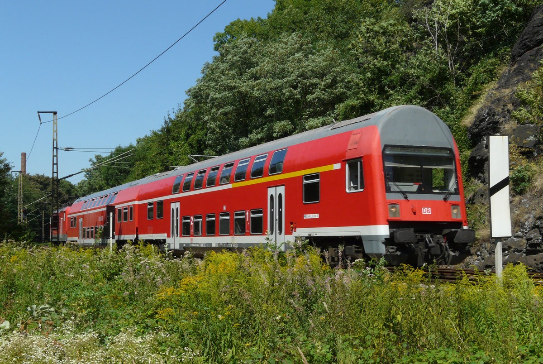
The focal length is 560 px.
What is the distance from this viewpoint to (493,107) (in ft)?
75.9

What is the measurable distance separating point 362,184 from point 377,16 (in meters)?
47.3

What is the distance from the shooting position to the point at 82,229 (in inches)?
1574

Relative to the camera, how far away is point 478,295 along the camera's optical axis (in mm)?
6789

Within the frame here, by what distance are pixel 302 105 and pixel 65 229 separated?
74.0ft

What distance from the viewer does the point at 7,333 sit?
24.7ft

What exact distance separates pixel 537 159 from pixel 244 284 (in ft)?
52.5

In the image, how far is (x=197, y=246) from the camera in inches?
824

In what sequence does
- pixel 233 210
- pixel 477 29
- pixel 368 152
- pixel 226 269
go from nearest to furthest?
pixel 226 269 < pixel 368 152 < pixel 233 210 < pixel 477 29

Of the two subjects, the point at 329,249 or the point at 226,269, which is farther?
the point at 329,249

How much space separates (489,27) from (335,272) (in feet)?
85.7

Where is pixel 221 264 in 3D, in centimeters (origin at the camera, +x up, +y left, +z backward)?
(-150, 92, -1017)

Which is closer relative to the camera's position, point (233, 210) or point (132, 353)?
point (132, 353)

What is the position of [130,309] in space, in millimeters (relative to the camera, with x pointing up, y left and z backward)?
(-1858, 2048, -8078)

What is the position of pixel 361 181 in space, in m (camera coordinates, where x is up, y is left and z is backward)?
(0.02, -2.08, -12.85)

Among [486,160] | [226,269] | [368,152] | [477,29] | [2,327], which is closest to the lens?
[2,327]

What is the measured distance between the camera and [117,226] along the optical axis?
3022 centimetres

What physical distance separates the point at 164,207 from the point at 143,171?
146 ft

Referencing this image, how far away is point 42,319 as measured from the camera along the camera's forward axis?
8117mm

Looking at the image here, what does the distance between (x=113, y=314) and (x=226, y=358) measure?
2.82m

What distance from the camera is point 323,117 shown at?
36281 mm

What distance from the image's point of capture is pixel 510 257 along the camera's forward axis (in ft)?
53.6
